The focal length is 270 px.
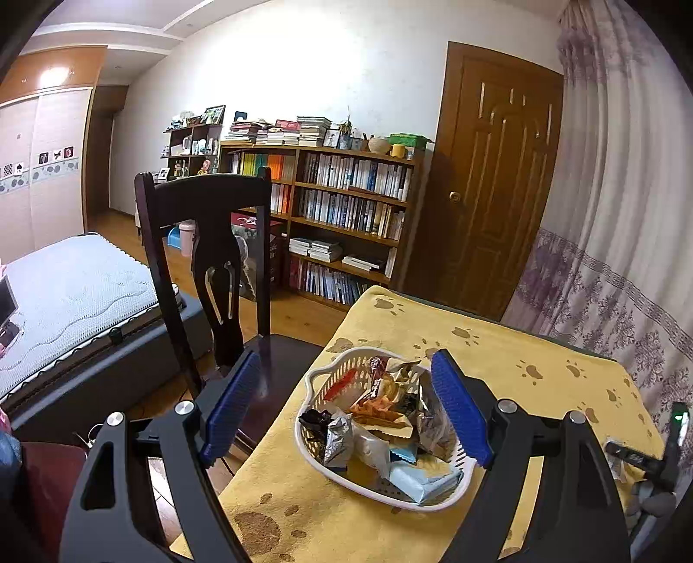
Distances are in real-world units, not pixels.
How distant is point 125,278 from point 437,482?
151.3 cm

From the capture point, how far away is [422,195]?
1651 mm

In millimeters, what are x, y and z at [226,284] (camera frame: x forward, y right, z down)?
(665, -312, 1)

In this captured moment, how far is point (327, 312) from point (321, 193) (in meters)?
0.831

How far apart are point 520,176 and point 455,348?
1.537m

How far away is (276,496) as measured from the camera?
0.560 ft

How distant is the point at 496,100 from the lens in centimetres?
121.5

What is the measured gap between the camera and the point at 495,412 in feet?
0.226

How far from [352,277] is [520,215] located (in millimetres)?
1242

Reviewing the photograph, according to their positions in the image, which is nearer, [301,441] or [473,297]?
[301,441]

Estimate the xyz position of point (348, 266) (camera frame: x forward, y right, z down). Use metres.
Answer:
(1.811, 0.034, -0.117)

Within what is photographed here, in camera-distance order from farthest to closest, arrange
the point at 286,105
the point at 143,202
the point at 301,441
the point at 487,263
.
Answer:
the point at 286,105
the point at 487,263
the point at 143,202
the point at 301,441

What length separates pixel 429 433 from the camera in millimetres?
204

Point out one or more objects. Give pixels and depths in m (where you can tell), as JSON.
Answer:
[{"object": "dark wooden chair", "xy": [208, 269], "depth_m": 0.600}, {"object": "bed", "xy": [65, 295]}, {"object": "yellow paw-print tablecloth", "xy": [542, 360], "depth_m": 0.432}, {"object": "white plastic basket", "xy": [323, 464], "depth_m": 0.169}, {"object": "brown door", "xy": [490, 182], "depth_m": 1.446}, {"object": "bookshelf", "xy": [329, 217], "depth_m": 1.789}]

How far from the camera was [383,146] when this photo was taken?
1443mm

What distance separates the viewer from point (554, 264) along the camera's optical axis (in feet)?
3.690

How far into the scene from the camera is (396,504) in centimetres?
14.0
